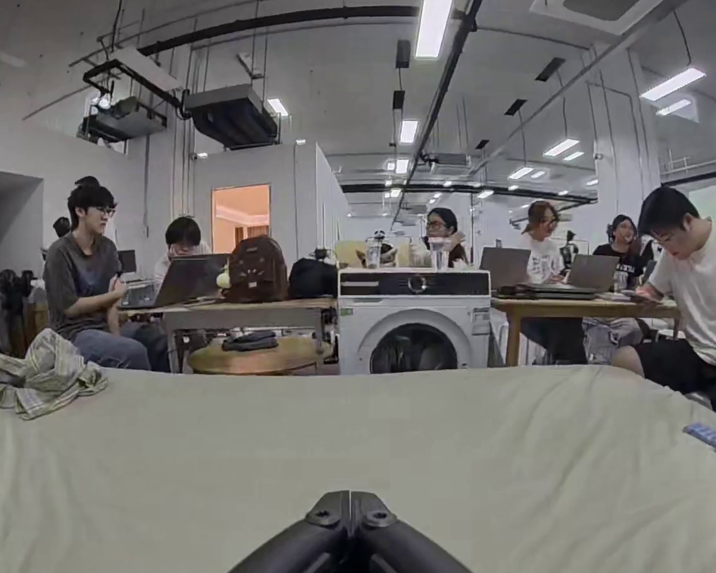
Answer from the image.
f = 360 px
Operator: Please tell me the depth of the spot at column 248, row 163 as seen from the camera.
Robot: Roughly 6.15 m from the viewpoint.
Operator: Give me the difference in range between the spot at column 484, row 233 and the spot at column 93, row 378, the first being farther.
Robot: Around 7.14 m, I think.
Operator: hey which is further back, the spot at column 238, row 451 or the spot at column 556, row 69
Robot: I'd go with the spot at column 556, row 69.
